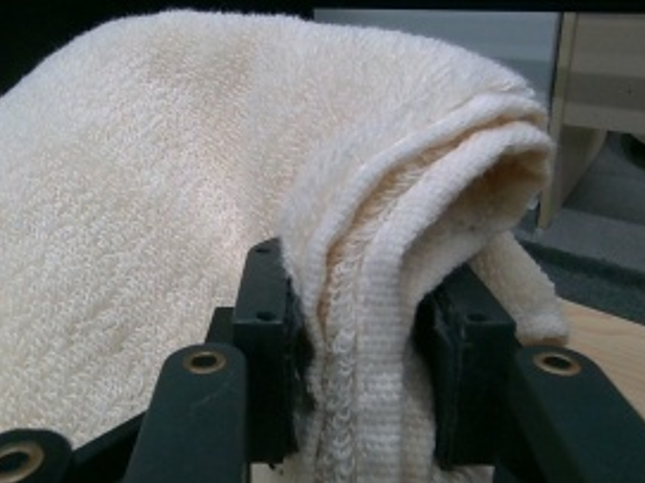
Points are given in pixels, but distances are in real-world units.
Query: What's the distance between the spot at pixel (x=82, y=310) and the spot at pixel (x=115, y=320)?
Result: 0.007m
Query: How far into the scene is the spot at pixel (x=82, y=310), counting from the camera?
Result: 0.099m
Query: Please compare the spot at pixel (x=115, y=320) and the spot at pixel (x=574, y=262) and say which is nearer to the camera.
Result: the spot at pixel (x=115, y=320)
